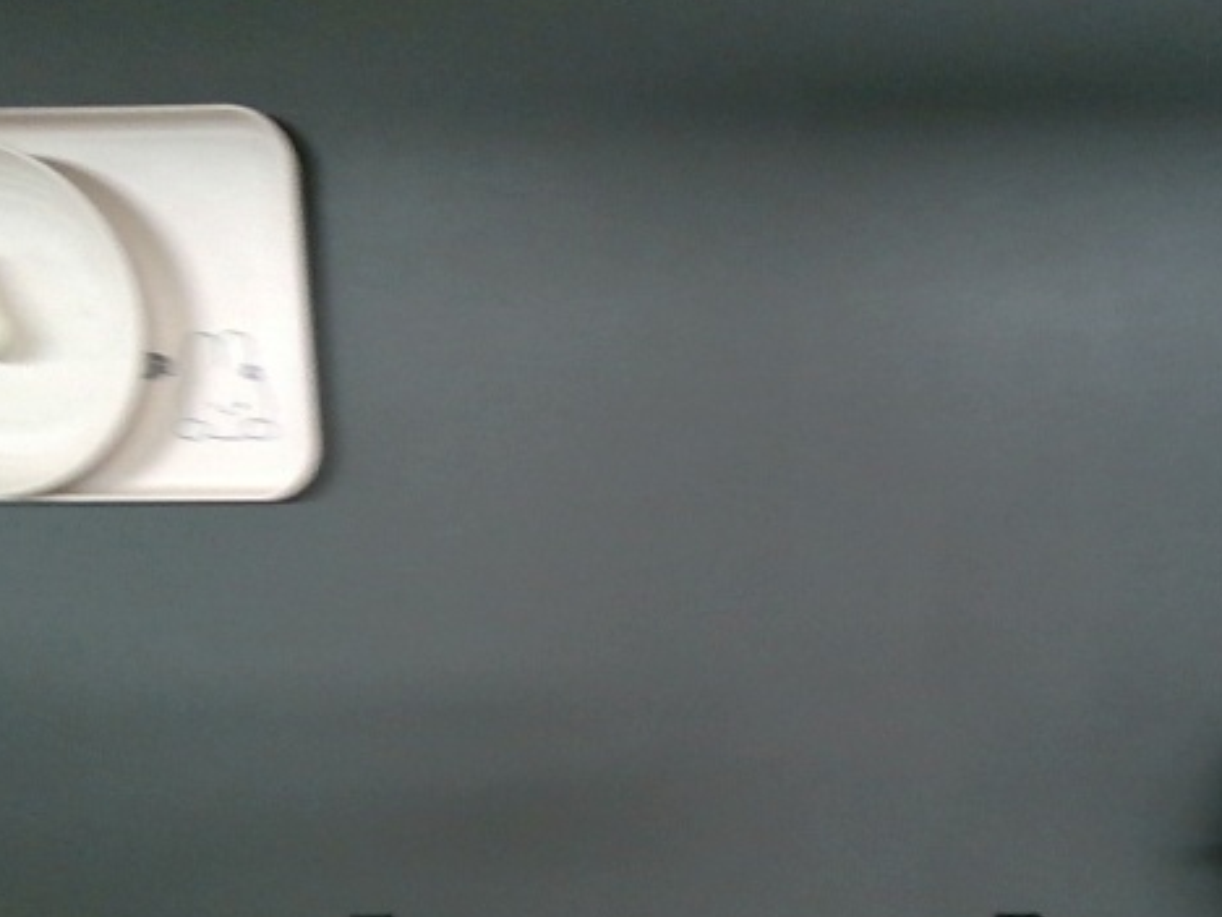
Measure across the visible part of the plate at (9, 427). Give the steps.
Actual span ≈ 19.3 cm
Edges: (22, 152), (22, 495)
Span in pixels = 495 - 152 = 343 px
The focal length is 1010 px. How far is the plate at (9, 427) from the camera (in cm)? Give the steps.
Depth = focal length · actual span / span in pixels = 1010 · 19.3 / 343 = 56.8 cm
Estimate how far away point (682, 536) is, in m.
0.586
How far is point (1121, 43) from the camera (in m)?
0.526
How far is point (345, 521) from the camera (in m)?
0.596
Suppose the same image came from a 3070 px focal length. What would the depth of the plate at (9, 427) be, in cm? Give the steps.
Depth = focal length · actual span / span in pixels = 3070 · 19.3 / 343 = 172.7 cm
